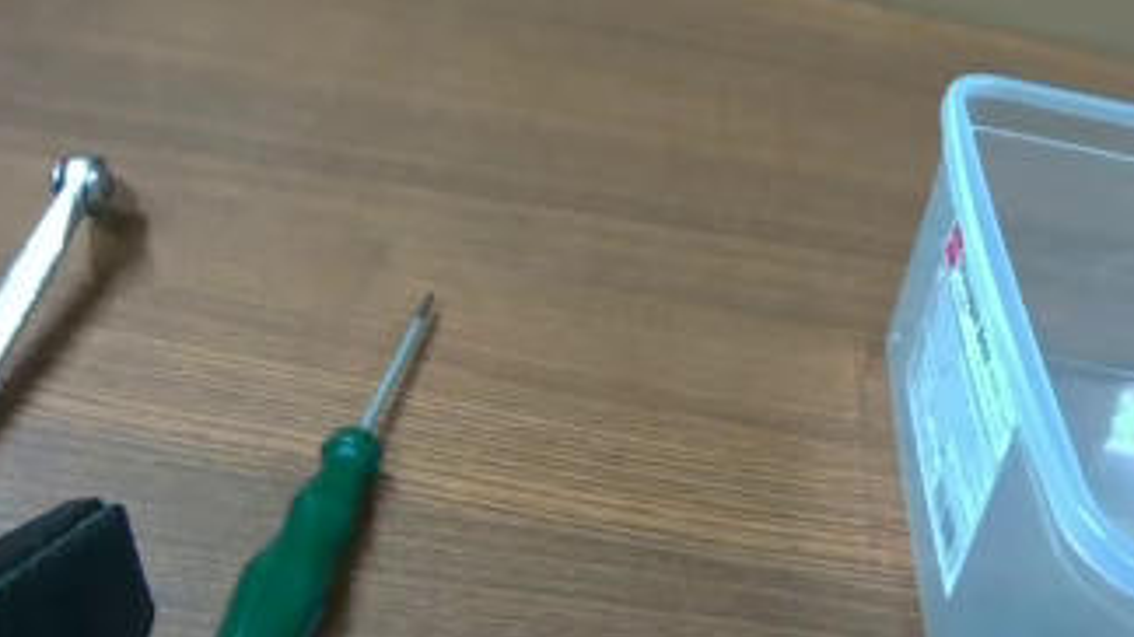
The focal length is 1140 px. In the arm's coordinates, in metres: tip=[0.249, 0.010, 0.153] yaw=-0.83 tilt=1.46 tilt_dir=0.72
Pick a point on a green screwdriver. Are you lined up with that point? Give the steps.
Green screwdriver: pixel (292, 572)
Going straight down, the gripper lands: below the image
Gap right in the image ≈ -0.058 m
Gap up in the image ≈ 0.101 m
Image right, in the arm's axes = (cos(yaw), sin(yaw)) = (cos(-0.83), sin(-0.83)) = (0.675, -0.738)
Image up, in the arm's axes = (-sin(yaw), cos(yaw)) = (0.738, 0.675)
Move = gap right · image right + gap up · image up = -0.058 · (0.675, -0.738) + 0.101 · (0.738, 0.675) = (0.035, 0.111) m
Target = tip + move = (0.249, 0.010) + (0.035, 0.111) = (0.284, 0.121) m
Length of the move = √(0.035² + 0.111²) = 0.116 m
Lined up (within 0.02 m)? 0.116 ≥ 0.02, so no
